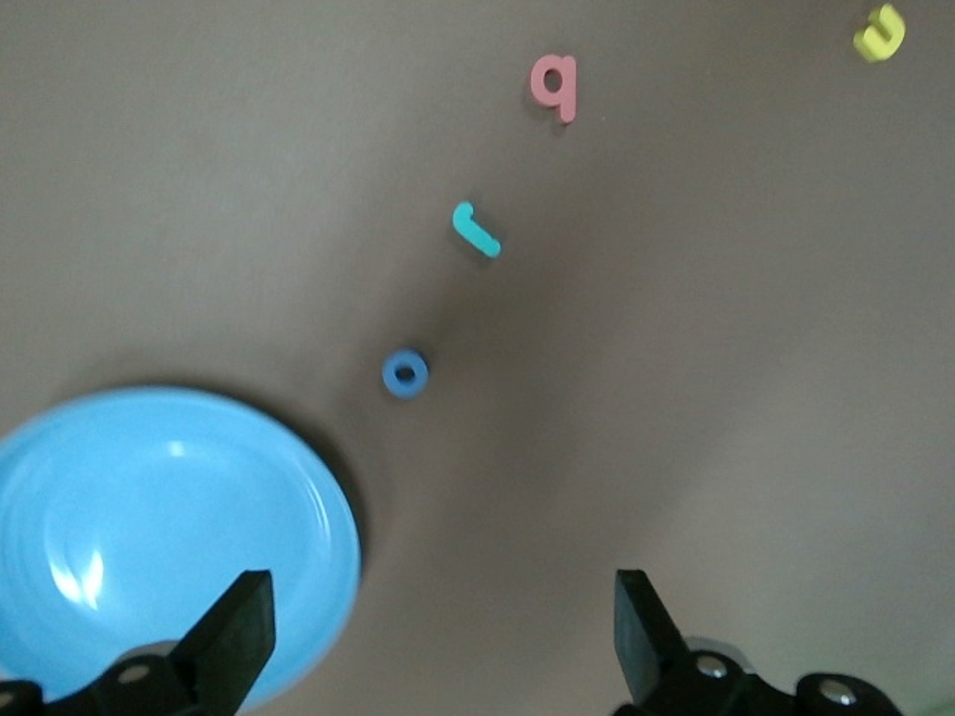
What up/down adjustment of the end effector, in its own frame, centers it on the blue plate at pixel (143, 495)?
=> down by 0.022 m
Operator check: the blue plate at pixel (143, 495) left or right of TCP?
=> left
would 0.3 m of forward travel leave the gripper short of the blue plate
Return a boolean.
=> false
